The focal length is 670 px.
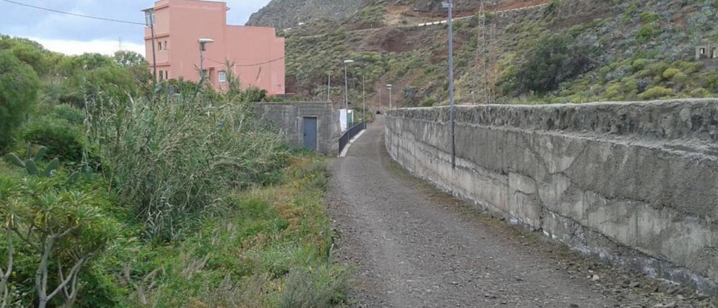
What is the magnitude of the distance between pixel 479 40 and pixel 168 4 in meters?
26.8

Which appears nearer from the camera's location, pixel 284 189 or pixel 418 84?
pixel 284 189

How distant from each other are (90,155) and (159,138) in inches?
134

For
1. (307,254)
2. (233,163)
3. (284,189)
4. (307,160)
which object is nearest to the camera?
(307,254)

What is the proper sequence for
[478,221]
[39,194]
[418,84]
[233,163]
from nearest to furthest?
[39,194] < [478,221] < [233,163] < [418,84]

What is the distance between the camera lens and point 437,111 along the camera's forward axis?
16625 millimetres

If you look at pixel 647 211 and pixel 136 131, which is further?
pixel 136 131

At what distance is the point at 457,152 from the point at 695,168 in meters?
8.42

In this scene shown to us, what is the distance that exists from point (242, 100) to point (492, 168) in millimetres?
11730

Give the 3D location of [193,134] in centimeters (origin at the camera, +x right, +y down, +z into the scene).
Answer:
(-301, -35, 1220)

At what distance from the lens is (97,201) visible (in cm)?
1062

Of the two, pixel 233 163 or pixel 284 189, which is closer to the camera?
pixel 233 163

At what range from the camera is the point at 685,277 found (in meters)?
5.53

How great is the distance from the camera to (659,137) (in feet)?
20.2

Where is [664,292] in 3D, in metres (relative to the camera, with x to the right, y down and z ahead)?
(2.58, 1.16, 5.64)

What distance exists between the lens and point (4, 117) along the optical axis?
53.5ft

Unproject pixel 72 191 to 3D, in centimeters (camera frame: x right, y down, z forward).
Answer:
(-258, 34, 602)

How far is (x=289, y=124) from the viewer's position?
30.7 meters

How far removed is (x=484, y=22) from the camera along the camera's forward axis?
75250mm

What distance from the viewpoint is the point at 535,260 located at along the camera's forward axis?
7566 mm

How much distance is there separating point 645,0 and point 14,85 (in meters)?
37.3

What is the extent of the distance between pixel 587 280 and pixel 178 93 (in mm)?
9212

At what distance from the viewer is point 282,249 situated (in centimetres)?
869
